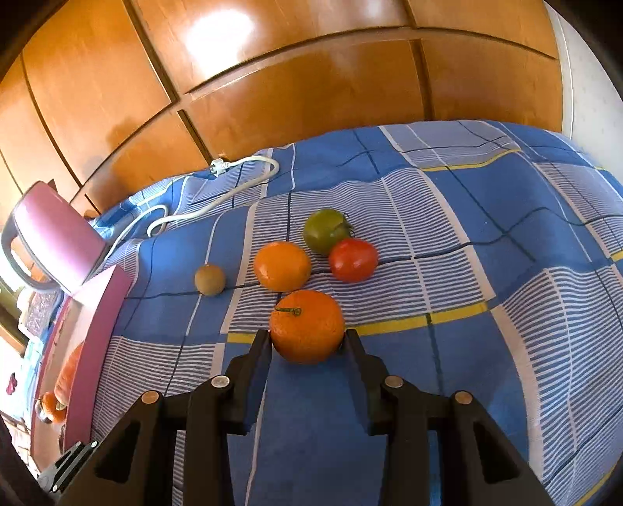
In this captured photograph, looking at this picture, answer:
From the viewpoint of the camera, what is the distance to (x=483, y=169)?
7.47 inches

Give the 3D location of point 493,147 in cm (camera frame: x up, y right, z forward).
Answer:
(13.4, 22.0, 20.8)

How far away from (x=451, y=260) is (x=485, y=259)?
25 millimetres

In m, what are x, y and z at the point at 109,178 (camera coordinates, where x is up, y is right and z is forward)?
(0.182, -0.458, 0.385)

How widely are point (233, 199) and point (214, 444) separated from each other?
0.266 metres

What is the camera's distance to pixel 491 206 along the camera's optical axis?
0.507 feet

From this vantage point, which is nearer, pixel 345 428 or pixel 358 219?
pixel 345 428

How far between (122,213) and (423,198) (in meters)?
0.578

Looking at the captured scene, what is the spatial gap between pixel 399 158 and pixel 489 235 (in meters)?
0.137

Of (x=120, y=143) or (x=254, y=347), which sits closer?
(x=254, y=347)

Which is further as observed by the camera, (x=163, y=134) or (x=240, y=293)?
(x=163, y=134)

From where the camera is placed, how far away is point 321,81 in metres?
0.297

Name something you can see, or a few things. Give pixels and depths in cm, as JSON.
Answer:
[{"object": "stemmed orange", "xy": [307, 325], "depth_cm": 10.4}, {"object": "kiwi", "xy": [210, 279], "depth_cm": 17.6}, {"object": "red tomato", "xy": [353, 259], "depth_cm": 14.2}, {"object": "green tomato", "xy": [325, 230], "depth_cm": 16.1}]

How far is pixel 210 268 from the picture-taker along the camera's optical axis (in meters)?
0.179

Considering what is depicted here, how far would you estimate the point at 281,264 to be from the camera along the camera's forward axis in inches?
5.95

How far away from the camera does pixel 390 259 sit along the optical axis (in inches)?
6.13

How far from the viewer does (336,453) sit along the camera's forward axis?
8.1 centimetres

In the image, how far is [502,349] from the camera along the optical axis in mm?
84
